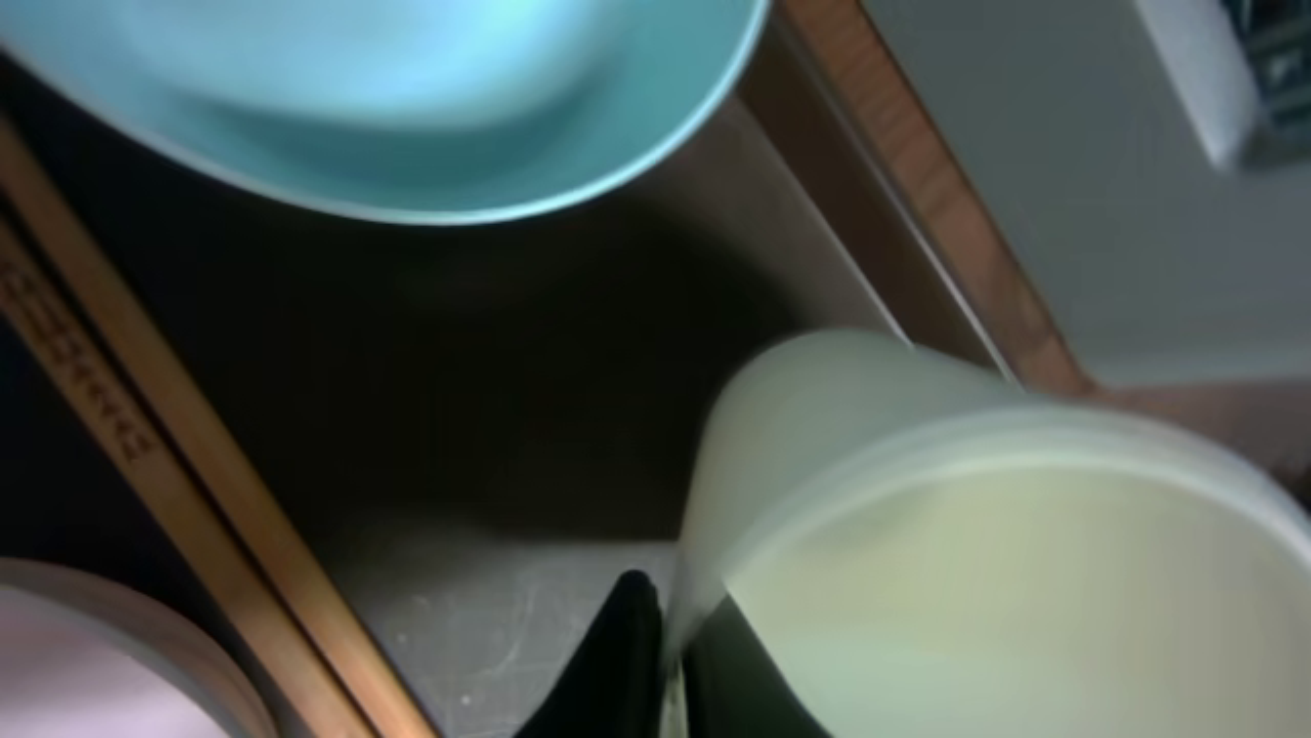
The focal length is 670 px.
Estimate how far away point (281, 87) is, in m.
0.121
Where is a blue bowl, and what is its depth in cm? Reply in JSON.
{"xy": [365, 126], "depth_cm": 12.7}
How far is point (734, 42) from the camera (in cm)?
10.4
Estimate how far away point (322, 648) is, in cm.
12.3
